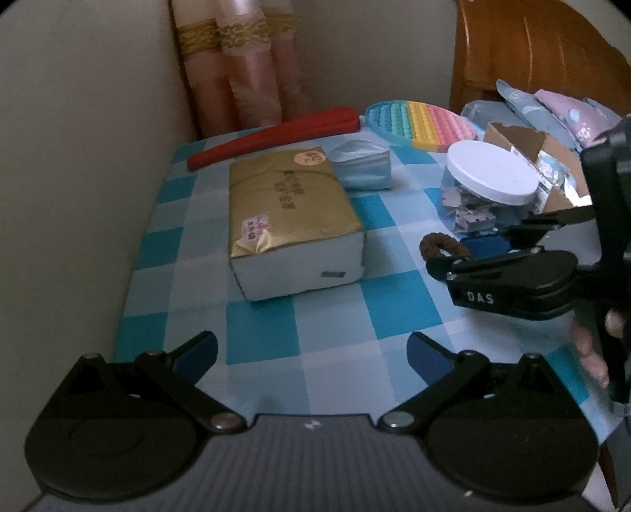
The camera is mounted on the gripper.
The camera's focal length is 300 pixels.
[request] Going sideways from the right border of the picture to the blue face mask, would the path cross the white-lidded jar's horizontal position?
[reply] yes
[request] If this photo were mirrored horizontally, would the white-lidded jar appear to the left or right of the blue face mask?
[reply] left
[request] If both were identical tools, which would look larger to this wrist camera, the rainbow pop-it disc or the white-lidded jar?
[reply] the white-lidded jar
